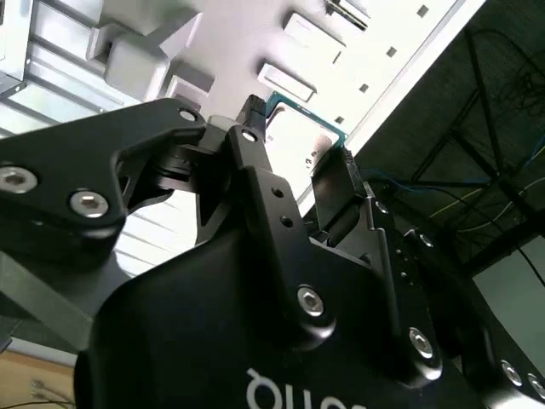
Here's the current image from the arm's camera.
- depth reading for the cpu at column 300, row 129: 6in
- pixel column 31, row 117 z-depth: 14in
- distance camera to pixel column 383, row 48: 12in
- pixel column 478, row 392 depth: 3in
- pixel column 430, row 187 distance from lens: 47in
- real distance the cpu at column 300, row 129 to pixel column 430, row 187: 46in
